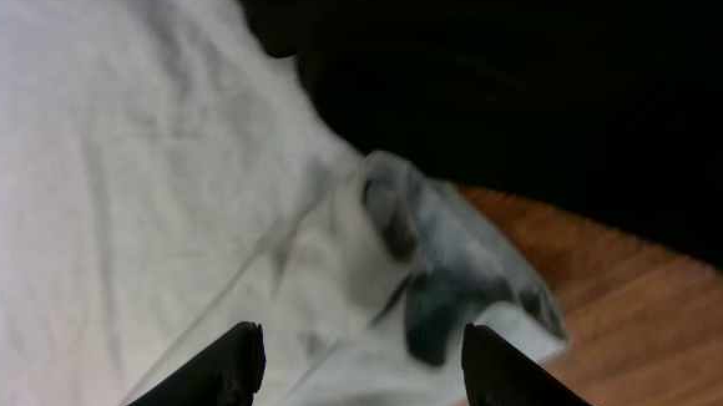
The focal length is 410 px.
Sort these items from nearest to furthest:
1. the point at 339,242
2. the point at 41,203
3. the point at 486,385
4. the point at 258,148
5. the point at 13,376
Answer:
the point at 486,385, the point at 339,242, the point at 258,148, the point at 41,203, the point at 13,376

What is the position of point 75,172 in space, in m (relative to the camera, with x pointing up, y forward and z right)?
(0.016, 0.205, -0.146)

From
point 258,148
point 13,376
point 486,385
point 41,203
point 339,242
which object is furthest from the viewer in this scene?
point 13,376

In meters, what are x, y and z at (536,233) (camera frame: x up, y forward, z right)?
(-0.010, 0.127, 0.055)

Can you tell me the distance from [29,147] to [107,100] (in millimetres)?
70

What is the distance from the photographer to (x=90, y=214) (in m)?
0.207

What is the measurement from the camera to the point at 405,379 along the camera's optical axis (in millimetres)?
146

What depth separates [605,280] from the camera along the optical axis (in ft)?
0.401

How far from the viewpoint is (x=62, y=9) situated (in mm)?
182

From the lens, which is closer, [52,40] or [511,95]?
[511,95]

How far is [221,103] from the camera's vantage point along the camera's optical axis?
162 millimetres

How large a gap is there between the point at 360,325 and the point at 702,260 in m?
0.094

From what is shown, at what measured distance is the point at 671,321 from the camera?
0.386ft

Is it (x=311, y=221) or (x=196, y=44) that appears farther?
(x=196, y=44)

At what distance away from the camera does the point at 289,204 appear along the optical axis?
0.160 meters

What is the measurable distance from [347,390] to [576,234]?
0.340 ft

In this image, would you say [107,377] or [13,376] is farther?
[13,376]

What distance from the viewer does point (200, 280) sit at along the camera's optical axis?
18.6 centimetres

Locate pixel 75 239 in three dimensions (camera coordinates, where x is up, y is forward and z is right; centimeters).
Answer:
(-2.0, 21.6, -15.3)

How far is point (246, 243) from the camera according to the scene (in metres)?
0.172

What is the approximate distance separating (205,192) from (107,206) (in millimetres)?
64

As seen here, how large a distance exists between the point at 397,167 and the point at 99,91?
15.4cm

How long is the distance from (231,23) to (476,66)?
9.5 centimetres
